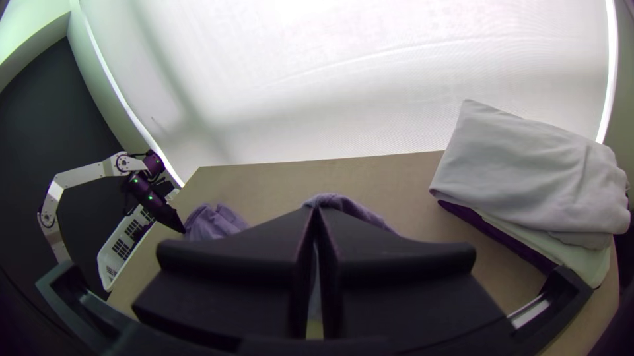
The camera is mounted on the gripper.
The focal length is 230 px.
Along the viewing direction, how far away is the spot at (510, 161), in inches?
Approx. 8.2 in
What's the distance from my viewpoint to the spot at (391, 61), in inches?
Approx. 16.3 in
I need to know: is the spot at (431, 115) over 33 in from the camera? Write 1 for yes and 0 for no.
0
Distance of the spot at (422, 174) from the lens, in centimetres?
Approx. 40.4 cm
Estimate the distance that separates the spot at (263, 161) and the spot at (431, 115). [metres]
Approx. 0.532 m
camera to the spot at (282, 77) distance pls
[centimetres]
Approx. 51.9 cm
